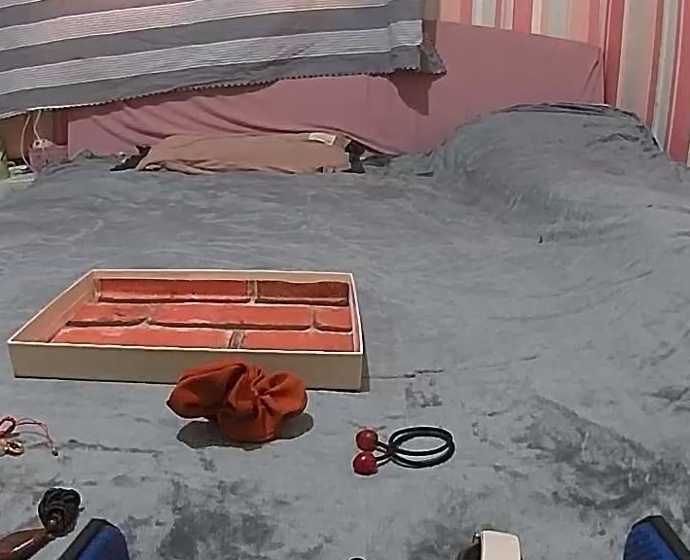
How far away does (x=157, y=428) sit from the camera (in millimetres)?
435

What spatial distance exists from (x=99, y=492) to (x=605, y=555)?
1.071 feet

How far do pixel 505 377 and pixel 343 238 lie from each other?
0.545 m

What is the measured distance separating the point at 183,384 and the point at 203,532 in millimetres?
111

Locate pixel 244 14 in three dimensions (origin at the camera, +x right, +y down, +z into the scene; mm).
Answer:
(-356, -948, 1968)

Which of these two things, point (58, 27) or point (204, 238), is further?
point (58, 27)

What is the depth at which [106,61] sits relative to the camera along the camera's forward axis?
1.973m

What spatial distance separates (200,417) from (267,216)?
808 millimetres

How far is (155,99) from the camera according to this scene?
2046 millimetres

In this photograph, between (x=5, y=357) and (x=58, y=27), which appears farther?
(x=58, y=27)

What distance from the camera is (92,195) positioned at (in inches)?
54.22

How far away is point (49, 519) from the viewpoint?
0.304 meters

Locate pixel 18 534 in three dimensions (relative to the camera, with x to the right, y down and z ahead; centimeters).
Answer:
(-19.5, 14.3, 29.3)

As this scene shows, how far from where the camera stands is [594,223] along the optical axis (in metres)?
0.927

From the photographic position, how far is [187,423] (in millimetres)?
445

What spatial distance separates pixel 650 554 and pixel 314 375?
0.428m

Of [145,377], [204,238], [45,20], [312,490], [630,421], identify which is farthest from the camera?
[45,20]

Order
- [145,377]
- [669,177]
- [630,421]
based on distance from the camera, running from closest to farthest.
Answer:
[630,421] < [145,377] < [669,177]

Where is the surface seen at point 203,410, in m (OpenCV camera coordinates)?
(-0.101, 0.091, 0.413)

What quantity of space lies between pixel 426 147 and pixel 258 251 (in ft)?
4.347

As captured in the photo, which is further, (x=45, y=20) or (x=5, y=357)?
(x=45, y=20)

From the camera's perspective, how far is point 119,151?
2079 mm

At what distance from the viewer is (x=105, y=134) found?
2064 millimetres
